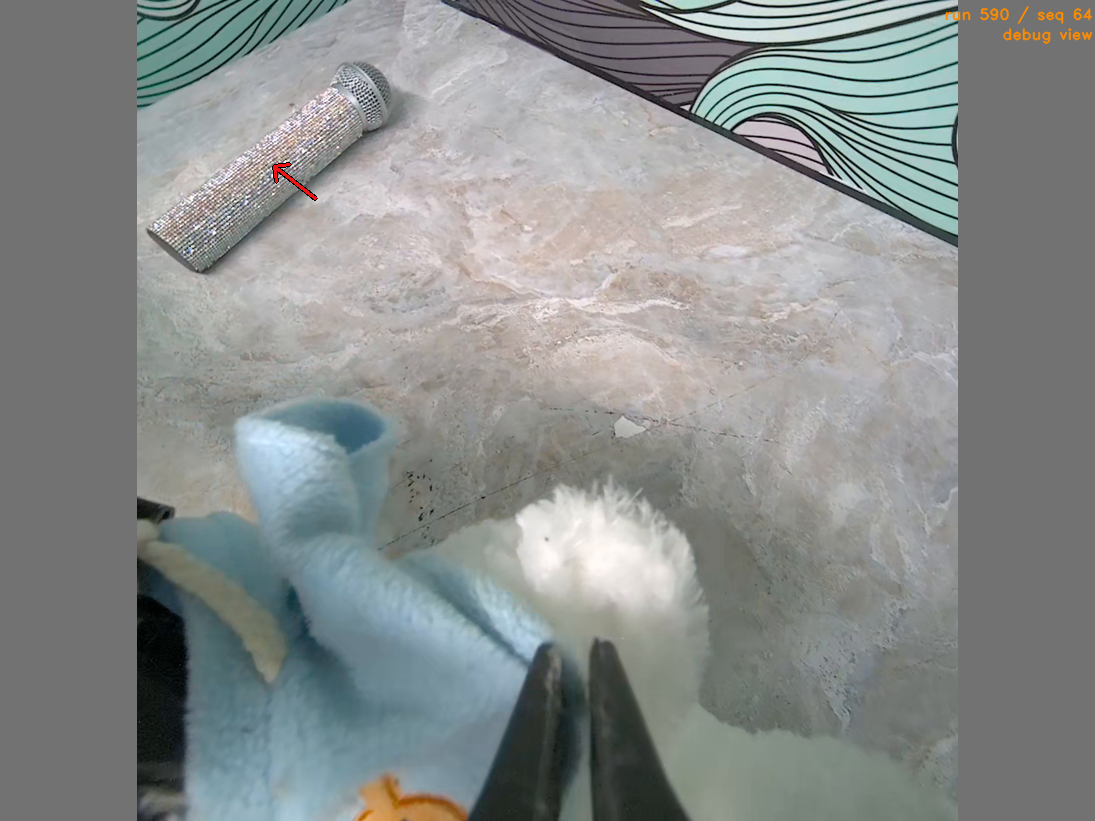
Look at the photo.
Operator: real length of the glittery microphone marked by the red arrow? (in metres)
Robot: Approximately 0.226m.
